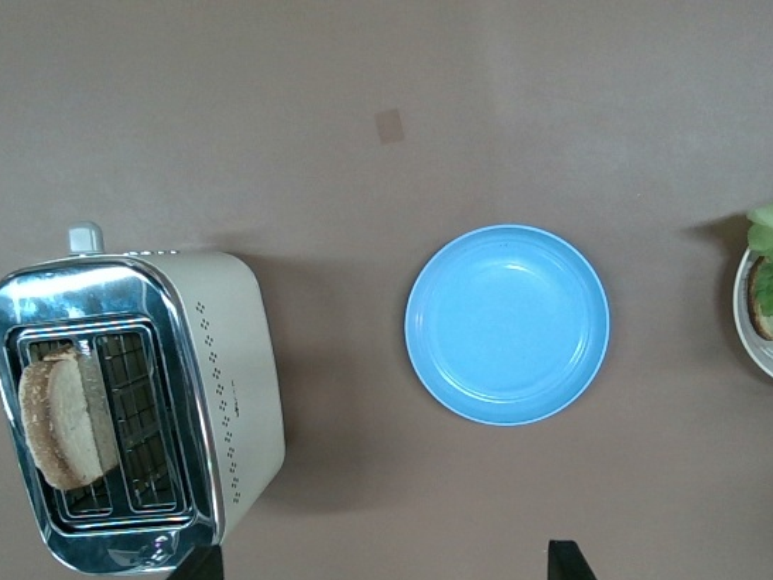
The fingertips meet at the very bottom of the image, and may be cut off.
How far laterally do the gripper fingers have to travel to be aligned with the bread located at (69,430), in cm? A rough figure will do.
24 cm to the left

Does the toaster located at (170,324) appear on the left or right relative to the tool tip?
left

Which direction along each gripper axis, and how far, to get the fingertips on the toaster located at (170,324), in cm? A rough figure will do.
17 cm to the left, then 6 cm up, then 23 cm forward

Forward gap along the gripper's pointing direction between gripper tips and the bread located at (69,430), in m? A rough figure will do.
0.21 m

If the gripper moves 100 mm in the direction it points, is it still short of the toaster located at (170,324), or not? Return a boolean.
true

